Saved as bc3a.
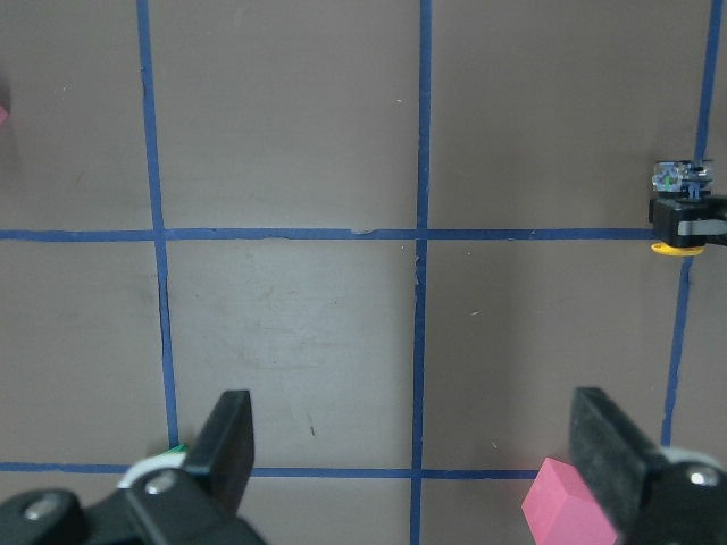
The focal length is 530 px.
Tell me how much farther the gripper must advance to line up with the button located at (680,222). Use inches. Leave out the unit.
11.0
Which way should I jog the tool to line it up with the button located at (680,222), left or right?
right
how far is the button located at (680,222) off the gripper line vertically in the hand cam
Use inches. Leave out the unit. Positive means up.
+0.9
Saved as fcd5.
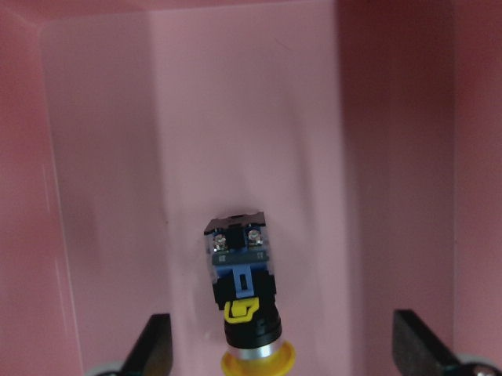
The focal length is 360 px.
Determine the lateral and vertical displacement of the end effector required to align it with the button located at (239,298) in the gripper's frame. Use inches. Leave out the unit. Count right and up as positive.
[-0.7, +0.3]
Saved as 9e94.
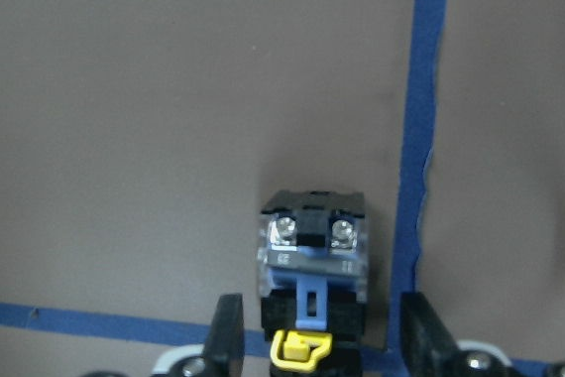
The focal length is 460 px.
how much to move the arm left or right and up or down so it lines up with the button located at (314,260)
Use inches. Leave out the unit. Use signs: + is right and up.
[-0.2, +1.3]
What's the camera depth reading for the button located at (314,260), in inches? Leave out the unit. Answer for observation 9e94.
4.9
